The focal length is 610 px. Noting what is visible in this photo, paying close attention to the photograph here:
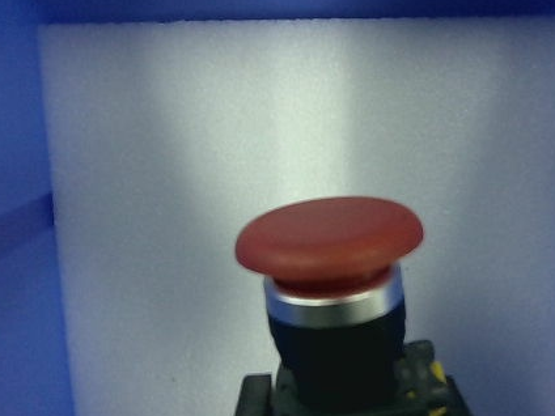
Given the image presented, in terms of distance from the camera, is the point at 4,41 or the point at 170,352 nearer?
the point at 4,41

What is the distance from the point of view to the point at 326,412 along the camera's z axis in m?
0.13

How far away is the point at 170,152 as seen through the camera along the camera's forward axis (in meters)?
0.20

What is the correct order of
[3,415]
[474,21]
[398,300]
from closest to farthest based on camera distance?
[398,300], [3,415], [474,21]

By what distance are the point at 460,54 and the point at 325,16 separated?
0.05m

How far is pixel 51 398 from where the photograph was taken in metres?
0.19

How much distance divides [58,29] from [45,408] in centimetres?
11.7

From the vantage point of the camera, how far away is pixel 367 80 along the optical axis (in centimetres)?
19.5

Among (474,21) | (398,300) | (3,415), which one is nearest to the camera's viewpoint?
(398,300)

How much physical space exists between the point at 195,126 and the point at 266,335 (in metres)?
0.07

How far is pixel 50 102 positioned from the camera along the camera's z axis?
0.19 m

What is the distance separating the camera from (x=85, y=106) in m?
0.20

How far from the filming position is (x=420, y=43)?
193mm

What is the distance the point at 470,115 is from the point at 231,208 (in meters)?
0.09

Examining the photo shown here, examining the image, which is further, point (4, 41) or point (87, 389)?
point (87, 389)

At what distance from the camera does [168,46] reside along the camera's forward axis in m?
0.19

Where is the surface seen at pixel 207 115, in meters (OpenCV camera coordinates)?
(-0.023, -0.030, 0.197)

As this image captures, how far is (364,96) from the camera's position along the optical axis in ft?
0.64

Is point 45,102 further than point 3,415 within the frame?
Yes

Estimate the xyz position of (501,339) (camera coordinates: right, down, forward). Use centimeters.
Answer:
(7.9, 4.6, 21.0)

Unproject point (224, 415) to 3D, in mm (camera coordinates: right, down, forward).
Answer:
(-18, 72, 215)
